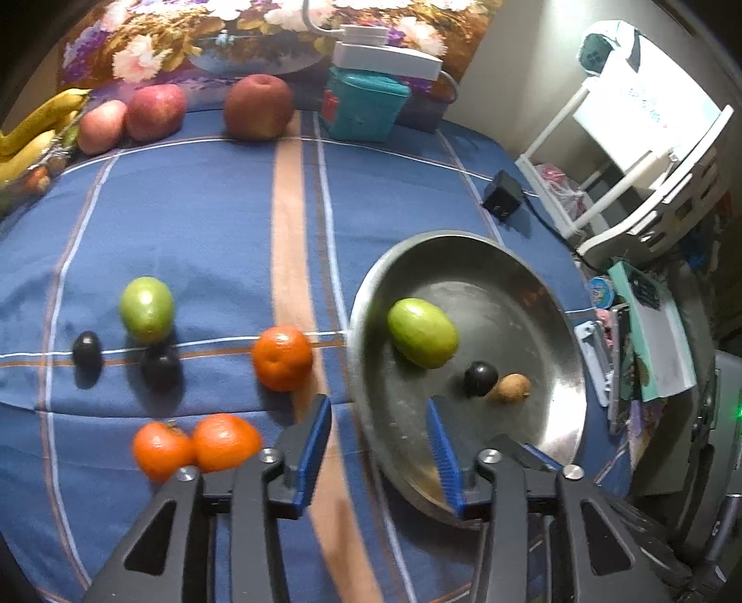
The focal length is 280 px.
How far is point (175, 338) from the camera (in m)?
0.147
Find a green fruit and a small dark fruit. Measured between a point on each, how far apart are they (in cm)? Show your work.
Green fruit: pixel (423, 333), depth ~ 17.2 cm
Small dark fruit: pixel (480, 377), depth ~ 18.9 cm
Difference across the image ~ 5.5 cm
Depth difference = 18.9 - 17.2 = 1.7 cm
Distance = sqrt(difference across the image**2 + depth difference**2) = sqrt(5.5**2 + 1.7**2) = 5.8 cm
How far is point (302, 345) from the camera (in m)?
0.149
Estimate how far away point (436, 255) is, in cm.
22.0
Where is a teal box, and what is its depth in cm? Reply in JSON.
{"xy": [361, 103], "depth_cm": 23.3}
